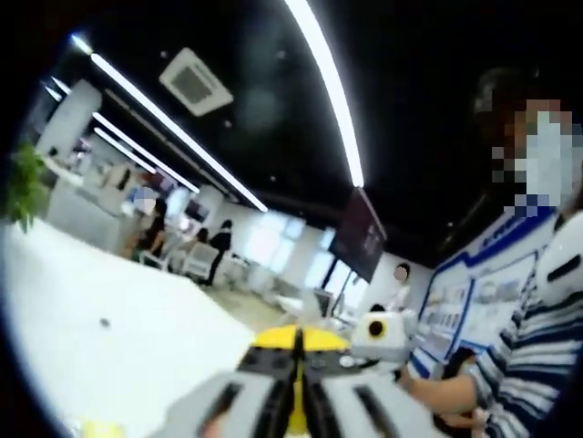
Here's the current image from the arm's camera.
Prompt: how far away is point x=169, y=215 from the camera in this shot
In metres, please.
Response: About 4.672 metres from the camera.

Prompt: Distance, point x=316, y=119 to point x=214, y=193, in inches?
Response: Somewhere around 191.5 inches.

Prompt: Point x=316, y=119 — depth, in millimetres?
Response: About 1950 millimetres from the camera.

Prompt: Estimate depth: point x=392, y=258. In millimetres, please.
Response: Approximately 4219 millimetres.

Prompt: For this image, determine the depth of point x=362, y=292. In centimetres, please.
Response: It's roughly 407.5 centimetres from the lens.

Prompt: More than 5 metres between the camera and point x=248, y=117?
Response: no

